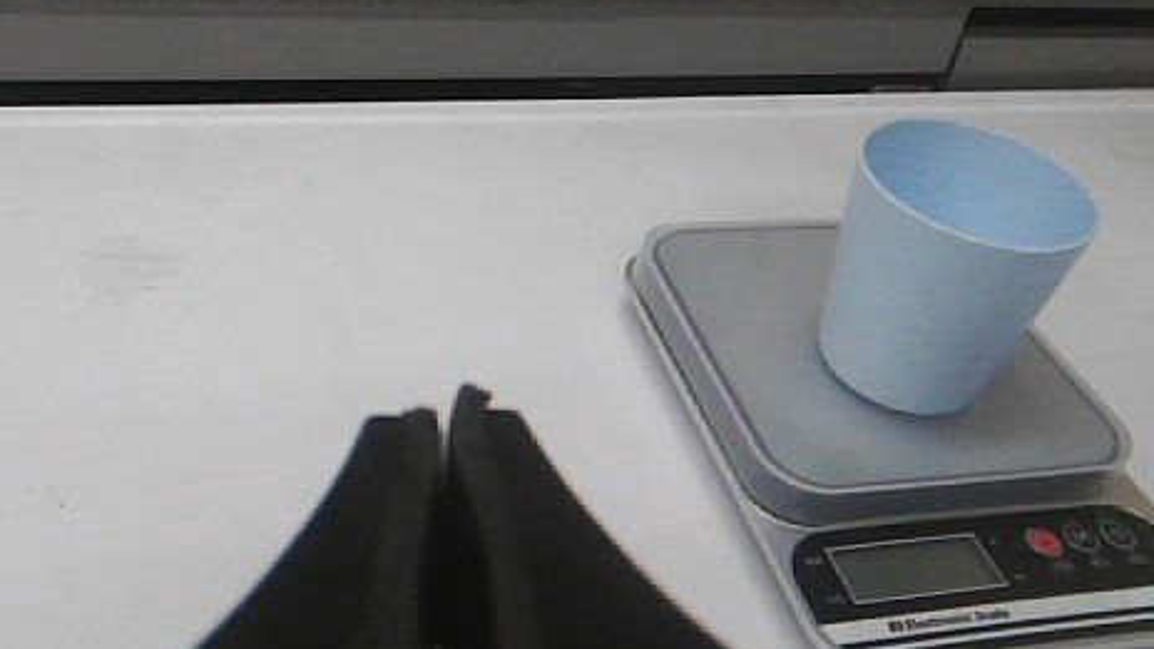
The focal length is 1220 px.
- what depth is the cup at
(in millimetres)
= 383
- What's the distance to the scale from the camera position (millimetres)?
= 417
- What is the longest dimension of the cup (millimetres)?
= 104
